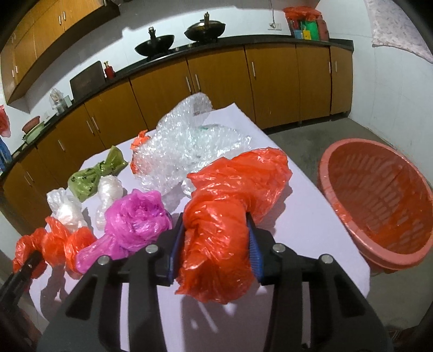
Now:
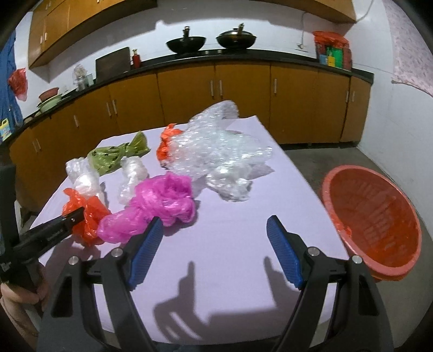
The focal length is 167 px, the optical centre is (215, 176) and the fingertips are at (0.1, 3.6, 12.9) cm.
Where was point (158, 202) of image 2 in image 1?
[126, 227]
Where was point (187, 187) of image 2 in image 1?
[157, 204]
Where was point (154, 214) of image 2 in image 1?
[125, 242]
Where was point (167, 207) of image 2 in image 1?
[138, 232]
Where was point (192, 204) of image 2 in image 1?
[167, 221]
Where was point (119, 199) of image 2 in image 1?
[97, 226]
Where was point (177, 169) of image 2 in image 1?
[144, 184]
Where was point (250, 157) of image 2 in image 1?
[226, 152]
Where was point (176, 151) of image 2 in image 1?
[141, 164]
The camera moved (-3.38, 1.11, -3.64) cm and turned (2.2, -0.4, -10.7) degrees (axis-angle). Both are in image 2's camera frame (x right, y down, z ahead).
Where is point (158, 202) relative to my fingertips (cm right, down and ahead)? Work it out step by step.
Same point in image 1: (126, 227)
Lens distortion: too large to triangulate
Depth ≈ 18.7 cm
Right of the camera ≈ -6.8 cm
Down from the camera ≈ 3.0 cm
Offset = (right, down, depth) − fingertips = (-6.8, 3.0, 18.7) − (0.1, 3.6, 12.9) = (-6.9, -0.6, 5.8) cm
Between the fingers? no
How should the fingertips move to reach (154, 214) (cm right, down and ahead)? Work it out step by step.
Same point in image 1: (125, 242)
Lens distortion: too large to triangulate
Depth ≈ 18.4 cm
Right of the camera ≈ -7.2 cm
Down from the camera ≈ 4.5 cm
Offset = (right, down, depth) − fingertips = (-7.2, 4.5, 18.4) − (0.1, 3.6, 12.9) = (-7.3, 0.9, 5.5) cm
Between the fingers? no
